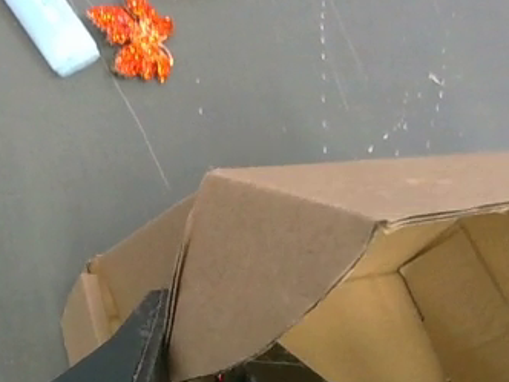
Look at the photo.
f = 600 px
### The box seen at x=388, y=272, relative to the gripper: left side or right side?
right

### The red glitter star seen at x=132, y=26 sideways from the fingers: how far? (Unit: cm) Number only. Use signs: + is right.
-3.0

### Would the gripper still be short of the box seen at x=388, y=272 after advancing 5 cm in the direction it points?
Yes

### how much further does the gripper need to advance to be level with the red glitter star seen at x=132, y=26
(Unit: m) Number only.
0.170

